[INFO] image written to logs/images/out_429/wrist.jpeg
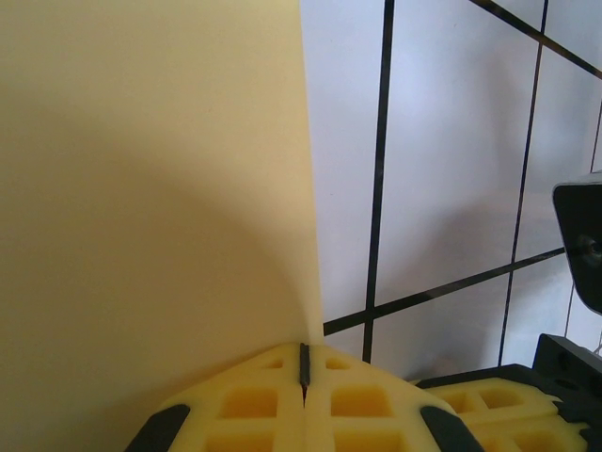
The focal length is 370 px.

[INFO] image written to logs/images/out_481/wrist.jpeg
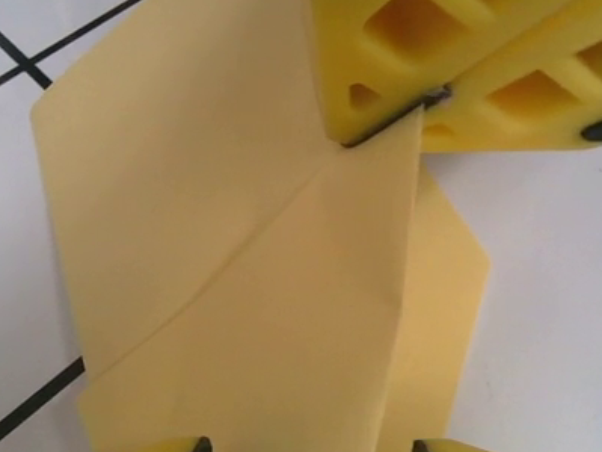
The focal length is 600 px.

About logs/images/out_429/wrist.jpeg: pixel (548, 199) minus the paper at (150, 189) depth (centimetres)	12
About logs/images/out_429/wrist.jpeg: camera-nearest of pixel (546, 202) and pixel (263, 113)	pixel (263, 113)
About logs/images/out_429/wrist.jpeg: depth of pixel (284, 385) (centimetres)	7
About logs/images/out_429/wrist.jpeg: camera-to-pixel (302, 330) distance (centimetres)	9
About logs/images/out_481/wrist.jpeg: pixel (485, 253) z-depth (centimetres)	15
